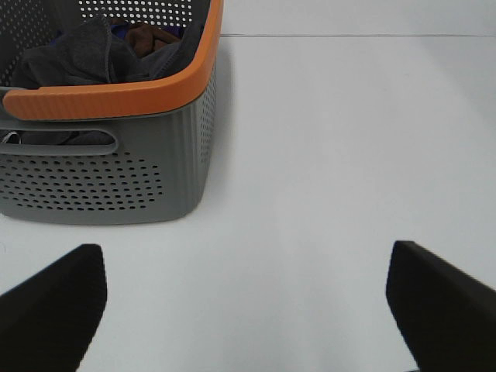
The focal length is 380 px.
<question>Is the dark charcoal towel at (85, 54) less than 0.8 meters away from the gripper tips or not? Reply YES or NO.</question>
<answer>YES</answer>
